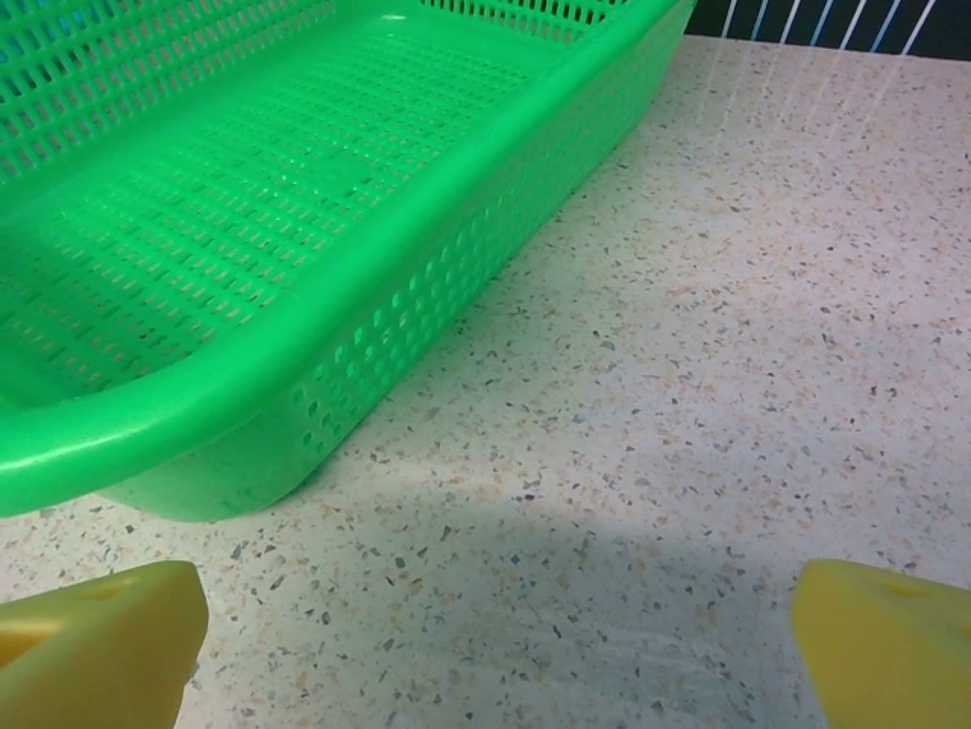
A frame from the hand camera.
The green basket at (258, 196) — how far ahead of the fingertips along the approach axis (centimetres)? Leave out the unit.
20.5
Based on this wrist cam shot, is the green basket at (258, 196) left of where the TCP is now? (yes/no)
Yes
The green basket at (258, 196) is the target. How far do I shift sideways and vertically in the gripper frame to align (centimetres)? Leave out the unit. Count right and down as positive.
(-10.6, -2.5)
